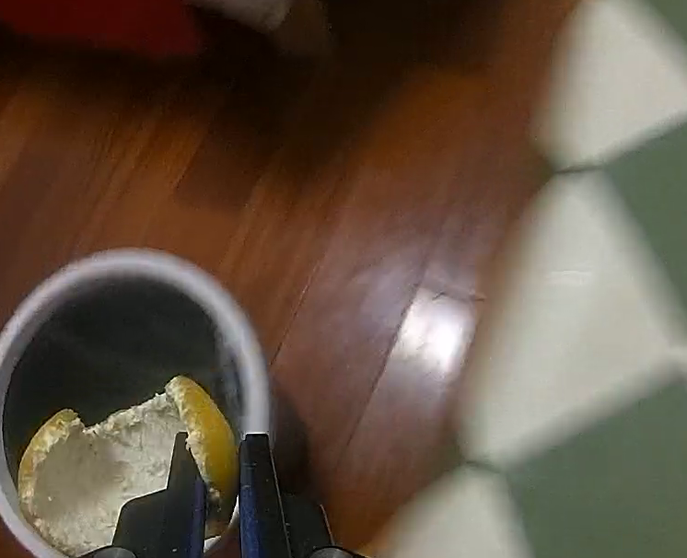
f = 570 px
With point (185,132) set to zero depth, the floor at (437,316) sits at -6.7 inches.
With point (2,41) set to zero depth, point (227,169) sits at -11.0 inches.
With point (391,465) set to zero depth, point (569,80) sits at -14.3 inches.
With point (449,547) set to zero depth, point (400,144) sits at 22.2 inches.
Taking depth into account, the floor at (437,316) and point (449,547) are 19.1 inches apart.
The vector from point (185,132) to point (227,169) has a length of 4.3 inches.
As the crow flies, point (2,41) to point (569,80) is 50.2 inches.
